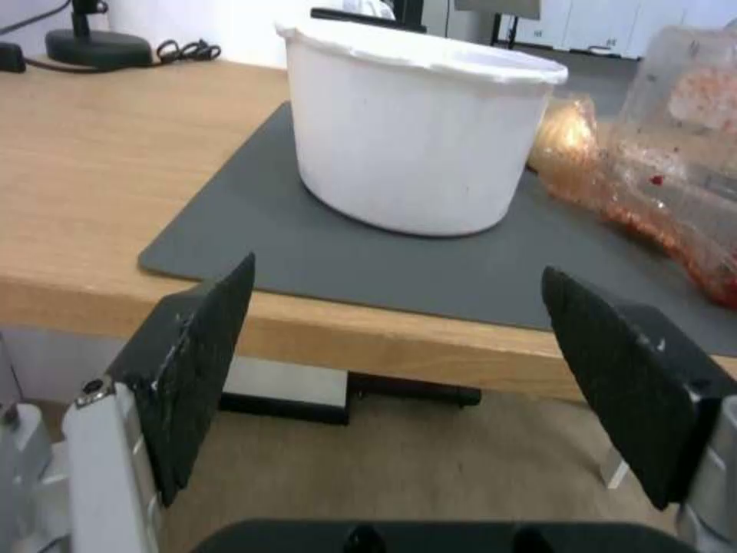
Q1. From the camera, how far is the spot at (583, 247)? Tell me briefly.
A1. 0.296 meters.

Q2. How far is the spot at (444, 400) from me, looking through this camera? Tell me briefly.
A2. It's 1.292 meters away.

Q3. Quick one: depth of the spot at (322, 308)? Tell me briefly.
A3. Somewhere near 0.219 meters.

